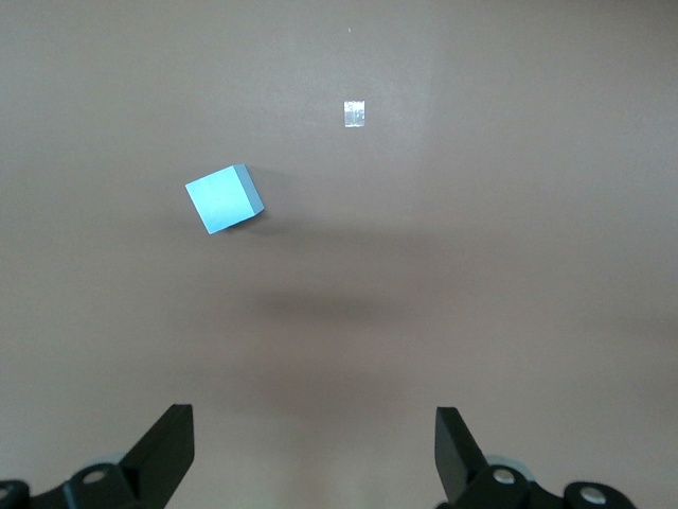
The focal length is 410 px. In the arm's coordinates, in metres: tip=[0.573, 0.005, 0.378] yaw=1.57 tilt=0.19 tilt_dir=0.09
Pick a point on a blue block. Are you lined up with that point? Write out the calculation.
Blue block: pixel (225, 196)
Going straight down, the gripper lands at: (328, 226)
Error right in the picture ≈ -0.116 m
Error up in the picture ≈ 0.048 m
Picture right, in the arm's axes = (cos(yaw), sin(yaw)) = (cos(1.57), sin(1.57)) = (0.001, 1.000)
Picture up, in the arm's axes = (-sin(yaw), cos(yaw)) = (-1.000, 0.001)
Move = error right × picture right + error up × picture up = -0.116 × (0.001, 1.000) + 0.048 × (-1.000, 0.001) = (-0.048, -0.116) m
Target = tip + move = (0.573, 0.005) + (-0.048, -0.116) = (0.525, -0.111) m
Length of the move = √((-0.048)² + (-0.116)²) = 0.126 m
Lined up (within 0.02 m)? 0.126 ≥ 0.02, so no
